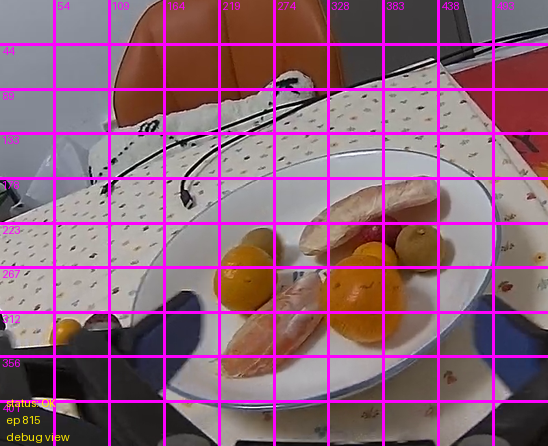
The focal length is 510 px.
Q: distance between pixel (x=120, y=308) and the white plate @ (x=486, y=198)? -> around 26.4 cm
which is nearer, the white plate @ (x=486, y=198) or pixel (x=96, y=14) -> the white plate @ (x=486, y=198)
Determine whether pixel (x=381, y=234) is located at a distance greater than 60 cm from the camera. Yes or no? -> no
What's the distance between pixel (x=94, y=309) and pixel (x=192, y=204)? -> around 13.9 cm
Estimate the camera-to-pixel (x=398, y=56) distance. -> around 174.2 cm
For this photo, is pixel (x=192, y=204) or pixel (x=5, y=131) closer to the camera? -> pixel (x=192, y=204)
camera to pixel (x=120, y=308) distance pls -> around 36.7 cm
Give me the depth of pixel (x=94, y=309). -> around 37.6 cm
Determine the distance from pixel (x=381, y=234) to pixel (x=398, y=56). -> around 162.2 cm
